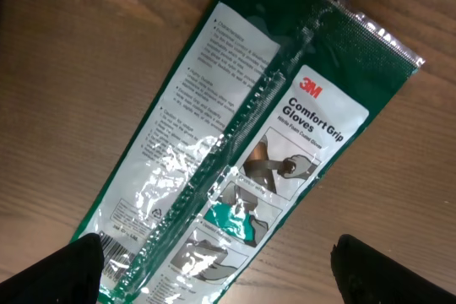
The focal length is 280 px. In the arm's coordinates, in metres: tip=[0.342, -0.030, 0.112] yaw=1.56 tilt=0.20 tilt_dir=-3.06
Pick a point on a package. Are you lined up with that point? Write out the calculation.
Package: pixel (291, 68)
Where the gripper would land: (217, 163)
Gap right in the picture: about 0.047 m
Gap up in the picture: about 0.065 m
Picture right, in the arm's axes = (cos(yaw), sin(yaw)) = (cos(1.56), sin(1.56)) = (0.011, 1.000)
Picture up, in the arm's axes = (-sin(yaw), cos(yaw)) = (-1.000, 0.011)
Move = gap right * picture right + gap up * picture up = 0.047 * (0.011, 1.000) + 0.065 * (-1.000, 0.011) = (-0.064, 0.048) m
Target = tip + move = (0.342, -0.030) + (-0.064, 0.048) = (0.278, 0.018) m
Length of the move = sqrt((-0.064)^2 + 0.048^2) = 0.080 m
Lined up (within 0.02 m)? 0.080 >= 0.02, so no
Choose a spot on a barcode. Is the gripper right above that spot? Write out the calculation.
Barcode: pixel (118, 257)
Where the gripper would land: (217, 163)
Gap right in the picture: about -0.080 m
Gap up in the picture: about -0.084 m
Picture right, in the arm's axes = (cos(yaw), sin(yaw)) = (cos(1.56), sin(1.56)) = (0.011, 1.000)
Picture up, in the arm's axes = (-sin(yaw), cos(yaw)) = (-1.000, 0.011)
Move = gap right * picture right + gap up * picture up = -0.080 * (0.011, 1.000) + (-0.084) * (-1.000, 0.011) = (0.083, -0.081) m
Target = tip + move = (0.342, -0.030) + (0.083, -0.081) = (0.425, -0.111) m
Length of the move = sqrt(0.083^2 + (-0.081)^2) = 0.116 m
Lined up (within 0.02 m)? 0.116 >= 0.02, so no
